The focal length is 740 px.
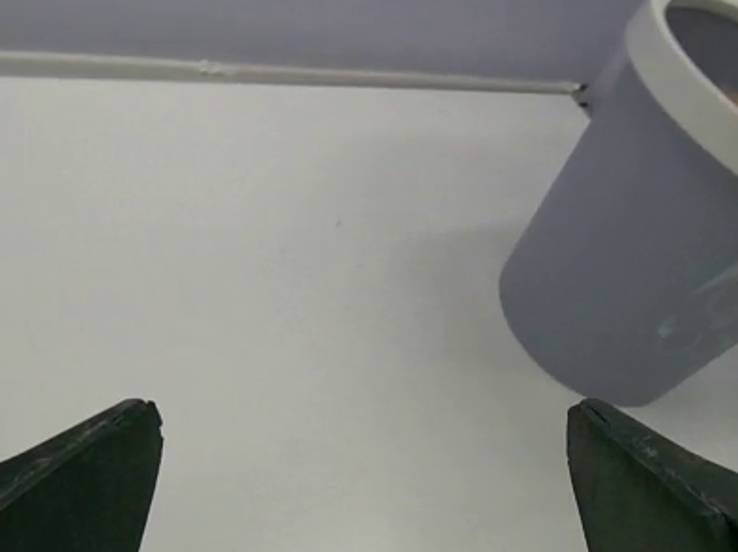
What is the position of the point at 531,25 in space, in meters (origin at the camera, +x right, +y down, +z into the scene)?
(0.199, -0.306, 0.913)

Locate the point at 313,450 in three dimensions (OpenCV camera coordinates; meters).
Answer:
(-0.037, 0.119, 0.494)

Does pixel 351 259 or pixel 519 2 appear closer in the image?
pixel 351 259

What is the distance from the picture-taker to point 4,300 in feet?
1.594

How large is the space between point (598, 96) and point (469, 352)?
1.917 feet

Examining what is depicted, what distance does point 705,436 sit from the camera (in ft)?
2.116

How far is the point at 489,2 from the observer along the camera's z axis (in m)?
0.855

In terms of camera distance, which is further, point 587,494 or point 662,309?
point 662,309

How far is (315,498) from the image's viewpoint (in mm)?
471

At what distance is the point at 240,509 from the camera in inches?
17.61

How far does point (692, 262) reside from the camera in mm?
500

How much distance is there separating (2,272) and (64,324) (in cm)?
5.8

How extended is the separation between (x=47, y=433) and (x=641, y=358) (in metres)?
0.435

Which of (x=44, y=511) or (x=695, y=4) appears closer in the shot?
(x=44, y=511)

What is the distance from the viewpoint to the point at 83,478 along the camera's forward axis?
11.2 cm

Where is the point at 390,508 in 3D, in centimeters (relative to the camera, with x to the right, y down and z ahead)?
(1.5, 15.7, 48.5)

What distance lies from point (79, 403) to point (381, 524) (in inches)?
8.17

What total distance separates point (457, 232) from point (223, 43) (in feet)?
0.987

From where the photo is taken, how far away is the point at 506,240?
0.726m

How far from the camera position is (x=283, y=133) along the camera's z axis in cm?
70.8

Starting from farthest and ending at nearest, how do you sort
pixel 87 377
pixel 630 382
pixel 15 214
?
pixel 630 382 > pixel 15 214 > pixel 87 377

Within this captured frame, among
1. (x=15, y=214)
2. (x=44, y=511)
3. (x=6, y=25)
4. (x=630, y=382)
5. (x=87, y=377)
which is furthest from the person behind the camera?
(x=6, y=25)

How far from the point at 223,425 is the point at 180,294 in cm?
11.1
